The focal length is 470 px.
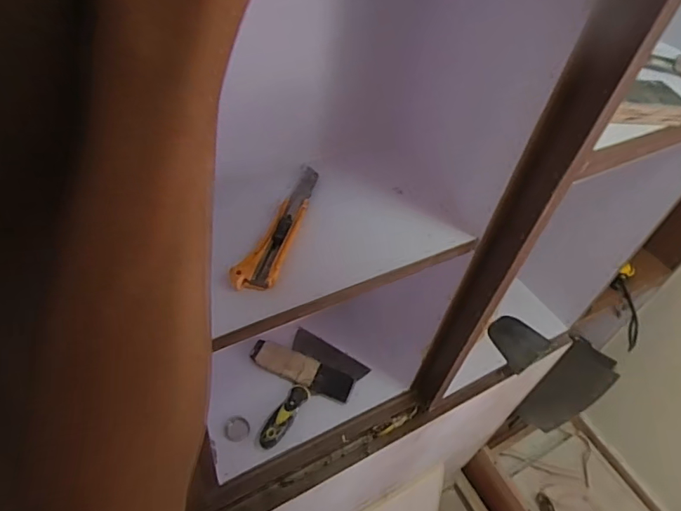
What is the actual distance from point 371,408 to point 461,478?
81.9 cm

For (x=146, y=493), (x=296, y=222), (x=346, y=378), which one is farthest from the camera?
(x=346, y=378)

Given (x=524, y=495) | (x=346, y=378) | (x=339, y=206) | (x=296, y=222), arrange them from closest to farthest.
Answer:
(x=296, y=222) → (x=339, y=206) → (x=346, y=378) → (x=524, y=495)

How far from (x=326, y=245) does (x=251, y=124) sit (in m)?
0.16

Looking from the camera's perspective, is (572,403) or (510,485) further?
(510,485)

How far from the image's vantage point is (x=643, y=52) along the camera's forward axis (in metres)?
0.35

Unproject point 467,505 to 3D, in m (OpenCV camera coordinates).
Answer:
(0.363, 0.719, 1.399)

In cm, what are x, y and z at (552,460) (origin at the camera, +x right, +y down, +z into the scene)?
(59.9, 57.7, 137.6)

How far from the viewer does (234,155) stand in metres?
0.48

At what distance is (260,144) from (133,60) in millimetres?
359

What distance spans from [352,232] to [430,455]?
2.492 ft

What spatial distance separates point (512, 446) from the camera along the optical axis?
1.37 metres

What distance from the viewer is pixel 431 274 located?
2.641 ft

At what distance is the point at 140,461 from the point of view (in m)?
0.19

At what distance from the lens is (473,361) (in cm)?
85.5

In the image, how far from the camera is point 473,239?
20.92 inches

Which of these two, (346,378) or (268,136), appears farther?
(346,378)

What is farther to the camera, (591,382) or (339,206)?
(591,382)

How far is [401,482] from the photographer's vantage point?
109.6 cm

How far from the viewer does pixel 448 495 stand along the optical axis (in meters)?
1.39

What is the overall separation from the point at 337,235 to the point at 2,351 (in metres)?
0.36

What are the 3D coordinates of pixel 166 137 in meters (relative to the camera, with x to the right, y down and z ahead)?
(-0.064, -0.043, 0.170)

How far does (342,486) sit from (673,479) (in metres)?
0.87
